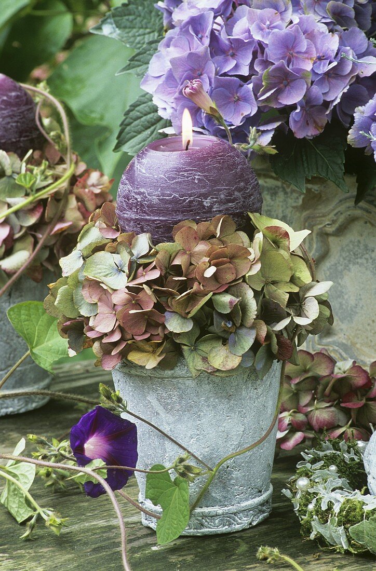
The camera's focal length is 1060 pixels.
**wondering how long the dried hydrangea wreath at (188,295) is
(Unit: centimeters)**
18.1 centimeters

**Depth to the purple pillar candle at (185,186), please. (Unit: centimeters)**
69.8 centimeters

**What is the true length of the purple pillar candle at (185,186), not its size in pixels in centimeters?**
9.3 centimeters

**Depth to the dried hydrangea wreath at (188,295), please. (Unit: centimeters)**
68.1 centimeters

